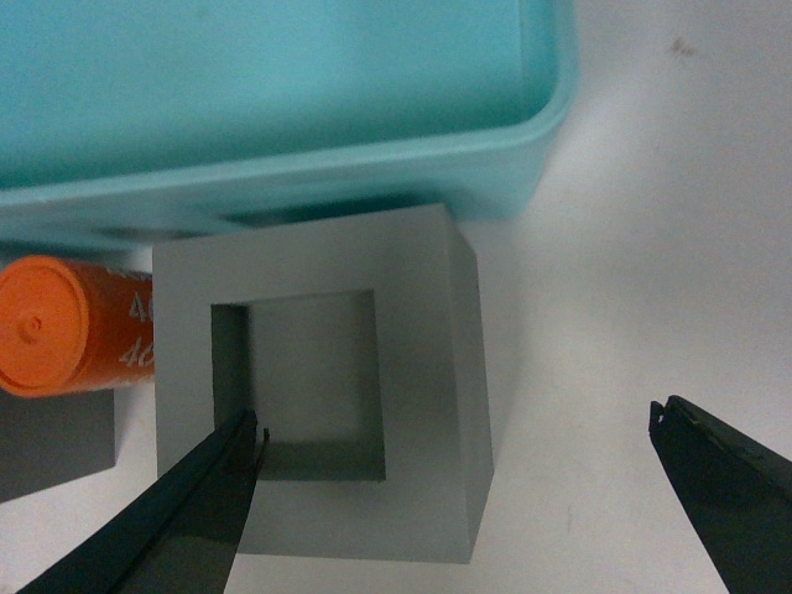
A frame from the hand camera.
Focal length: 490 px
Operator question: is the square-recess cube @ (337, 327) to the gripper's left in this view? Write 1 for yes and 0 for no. 1
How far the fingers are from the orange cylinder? 12.8 cm
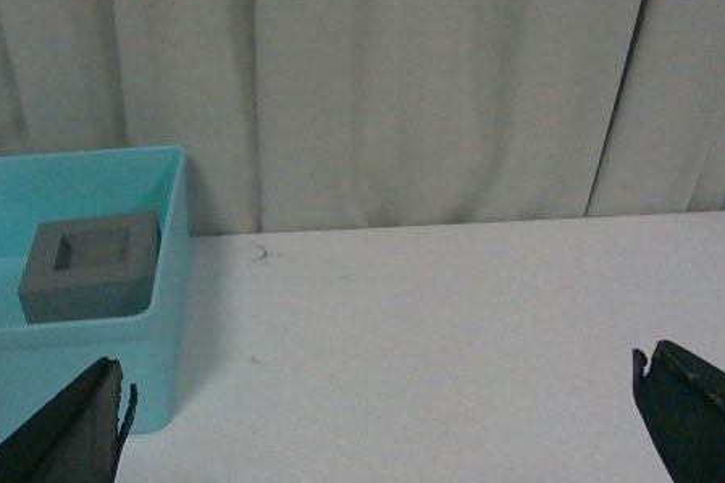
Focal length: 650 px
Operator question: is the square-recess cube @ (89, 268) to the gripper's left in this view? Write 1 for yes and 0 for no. 1
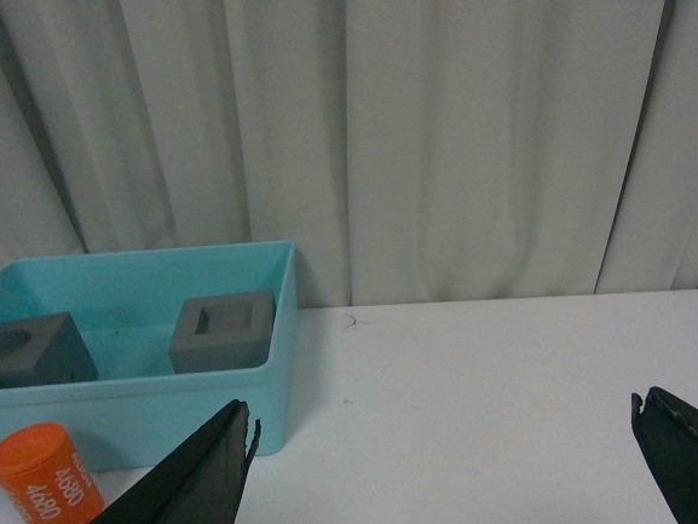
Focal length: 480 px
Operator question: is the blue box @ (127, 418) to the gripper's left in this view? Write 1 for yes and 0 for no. 1
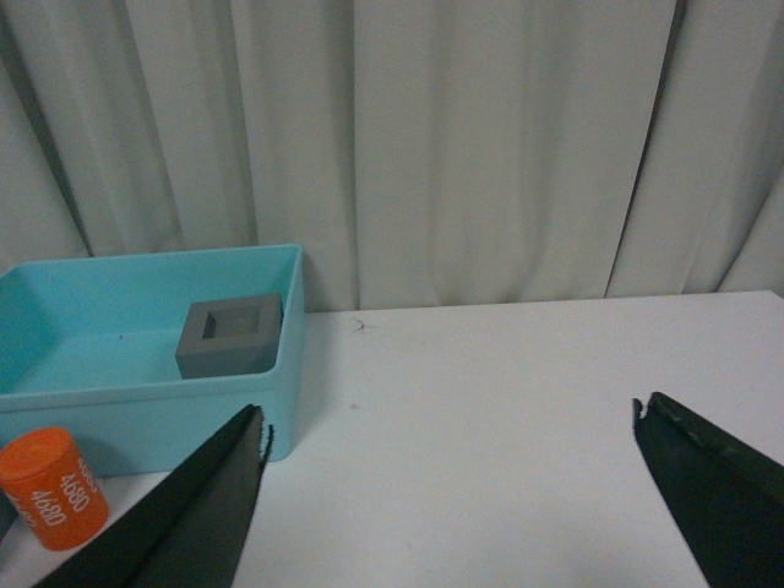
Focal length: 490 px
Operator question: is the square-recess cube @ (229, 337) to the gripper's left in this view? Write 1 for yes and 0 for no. 1
